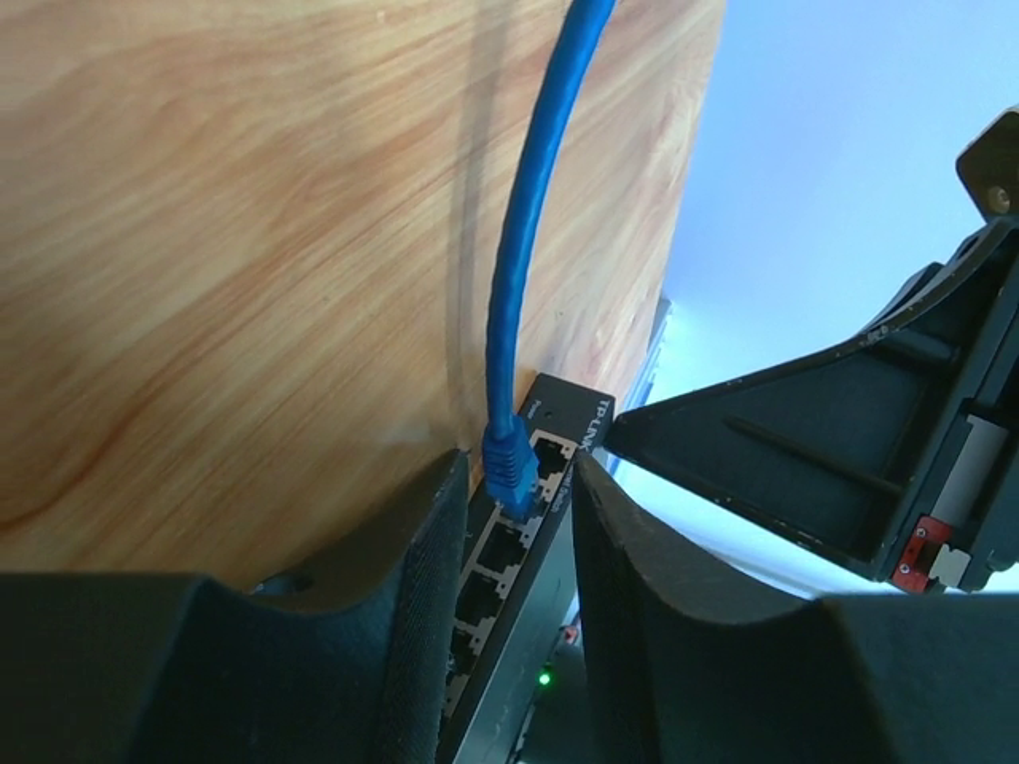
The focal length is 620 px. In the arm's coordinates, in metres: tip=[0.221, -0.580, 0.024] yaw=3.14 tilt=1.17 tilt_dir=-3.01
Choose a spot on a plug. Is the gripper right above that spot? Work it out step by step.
Plug: at (507, 457)
Going straight down, the gripper lands at: (515, 471)
Gap right in the picture ≈ -0.003 m
Gap up in the picture ≈ 0.007 m
Picture right, in the arm's axes = (cos(yaw), sin(yaw)) = (cos(3.14), sin(3.14)) = (-1.000, 0.002)
Picture up, in the arm's axes = (-sin(yaw), cos(yaw)) = (-0.002, -1.000)
Move = gap right × picture right + gap up × picture up = -0.003 × (-1.000, 0.002) + 0.007 × (-0.002, -1.000) = (0.003, -0.007) m
Target = tip + move = (0.221, -0.580) + (0.003, -0.007) = (0.224, -0.587) m
Length of the move = √(0.003² + (-0.007)²) = 0.008 m
Lined up (within 0.02 m)? 0.008 < 0.02, so yes
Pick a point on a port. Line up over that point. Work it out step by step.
Port: at (480, 604)
Going straight down, the gripper lands at: (515, 471)
Gap right in the picture ≈ -0.020 m
Gap up in the picture ≈ -0.030 m
Picture right, in the arm's axes = (cos(yaw), sin(yaw)) = (cos(3.14), sin(3.14)) = (-1.000, 0.002)
Picture up, in the arm's axes = (-sin(yaw), cos(yaw)) = (-0.002, -1.000)
Move = gap right × picture right + gap up × picture up = -0.020 × (-1.000, 0.002) + (-0.030) × (-0.002, -1.000) = (0.020, 0.030) m
Target = tip + move = (0.221, -0.580) + (0.020, 0.030) = (0.241, -0.550) m
Length of the move = √(0.020² + 0.030²) = 0.036 m
Lined up to begin with (within 0.02 m)? 0.036 ≥ 0.02, so no
